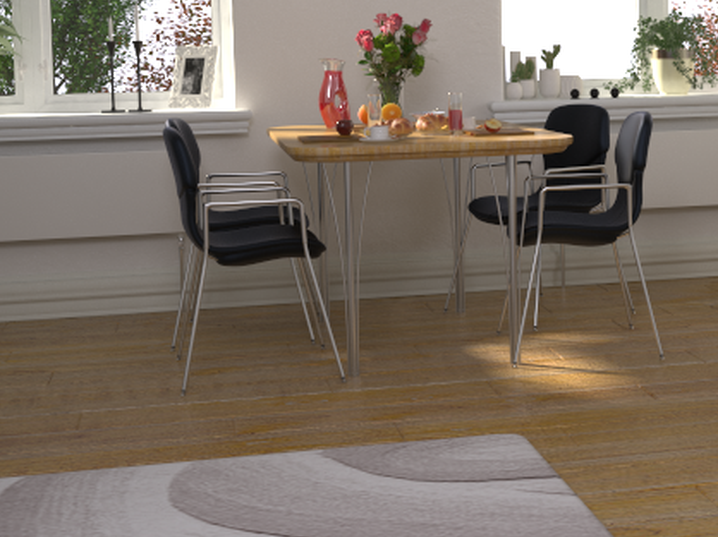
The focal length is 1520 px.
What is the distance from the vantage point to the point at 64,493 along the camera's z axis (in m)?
3.78

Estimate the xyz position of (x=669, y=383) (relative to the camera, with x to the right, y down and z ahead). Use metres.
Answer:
(0.94, 0.35, 4.60)

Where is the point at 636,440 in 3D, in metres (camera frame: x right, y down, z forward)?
(0.72, 0.45, 3.98)

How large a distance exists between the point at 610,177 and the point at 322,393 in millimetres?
2191

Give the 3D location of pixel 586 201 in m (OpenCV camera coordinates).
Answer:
(0.87, -0.25, 5.81)

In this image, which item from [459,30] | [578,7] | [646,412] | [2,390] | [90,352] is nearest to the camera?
[646,412]

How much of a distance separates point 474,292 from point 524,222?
125cm

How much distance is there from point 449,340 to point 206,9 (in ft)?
6.73

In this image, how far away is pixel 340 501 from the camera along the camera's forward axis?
356cm

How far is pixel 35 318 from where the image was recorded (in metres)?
6.31

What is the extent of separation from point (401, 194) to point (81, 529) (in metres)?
3.15

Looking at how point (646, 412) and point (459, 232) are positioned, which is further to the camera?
point (459, 232)

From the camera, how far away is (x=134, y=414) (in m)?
4.60

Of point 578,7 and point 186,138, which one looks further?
point 578,7

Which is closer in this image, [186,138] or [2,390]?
[2,390]

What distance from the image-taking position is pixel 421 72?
6.36 meters

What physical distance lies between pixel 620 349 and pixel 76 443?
1.84 meters

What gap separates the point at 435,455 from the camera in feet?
12.8

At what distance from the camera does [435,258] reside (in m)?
6.45

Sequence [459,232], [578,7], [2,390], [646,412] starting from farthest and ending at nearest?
1. [578,7]
2. [459,232]
3. [2,390]
4. [646,412]

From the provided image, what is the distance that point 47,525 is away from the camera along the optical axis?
3.53m

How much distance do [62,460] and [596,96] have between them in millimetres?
3162

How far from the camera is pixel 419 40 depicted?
18.7 feet
